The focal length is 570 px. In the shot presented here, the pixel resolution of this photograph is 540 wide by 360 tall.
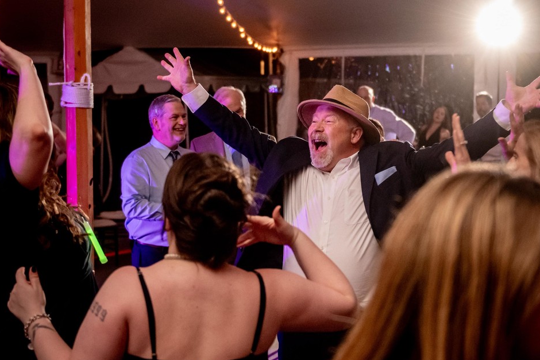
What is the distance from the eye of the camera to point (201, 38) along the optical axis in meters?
7.88

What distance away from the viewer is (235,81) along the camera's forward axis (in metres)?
7.71

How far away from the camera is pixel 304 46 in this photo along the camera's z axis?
8071mm

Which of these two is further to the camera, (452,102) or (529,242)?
(452,102)

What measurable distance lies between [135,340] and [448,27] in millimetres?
6426

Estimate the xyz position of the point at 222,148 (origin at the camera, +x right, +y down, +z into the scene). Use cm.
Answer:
(-35, -23, 421)

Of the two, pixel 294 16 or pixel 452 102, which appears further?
pixel 452 102

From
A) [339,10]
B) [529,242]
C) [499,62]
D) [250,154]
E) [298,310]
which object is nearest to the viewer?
[529,242]

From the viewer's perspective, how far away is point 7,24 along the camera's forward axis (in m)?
7.02

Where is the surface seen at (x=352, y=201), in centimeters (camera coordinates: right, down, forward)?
(40, 11, 278)

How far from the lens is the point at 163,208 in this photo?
144cm

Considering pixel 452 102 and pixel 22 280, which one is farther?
pixel 452 102

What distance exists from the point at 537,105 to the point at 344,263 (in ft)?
3.70

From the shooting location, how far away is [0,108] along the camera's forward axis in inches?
70.9

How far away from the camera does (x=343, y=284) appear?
1.57m

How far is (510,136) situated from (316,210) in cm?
96

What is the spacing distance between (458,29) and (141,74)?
414 cm

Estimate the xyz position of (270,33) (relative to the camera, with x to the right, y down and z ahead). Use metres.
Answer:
(0.01, -1.91, 7.35)

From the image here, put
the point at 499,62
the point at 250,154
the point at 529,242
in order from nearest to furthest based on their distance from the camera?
the point at 529,242
the point at 250,154
the point at 499,62

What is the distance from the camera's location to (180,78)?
2.99m

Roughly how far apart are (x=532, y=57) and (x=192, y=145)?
5.25m

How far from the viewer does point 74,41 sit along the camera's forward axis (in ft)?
8.69

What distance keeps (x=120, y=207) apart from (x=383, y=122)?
17.0ft
